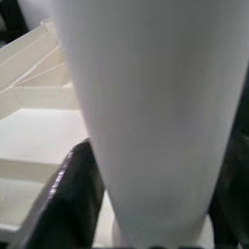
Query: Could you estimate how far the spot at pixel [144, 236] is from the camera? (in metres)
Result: 0.070
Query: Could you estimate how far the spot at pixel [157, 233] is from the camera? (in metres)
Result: 0.068
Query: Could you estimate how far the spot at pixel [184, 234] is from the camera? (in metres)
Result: 0.068
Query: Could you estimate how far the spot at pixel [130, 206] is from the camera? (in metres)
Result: 0.064
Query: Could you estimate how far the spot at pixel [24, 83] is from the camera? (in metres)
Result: 0.316
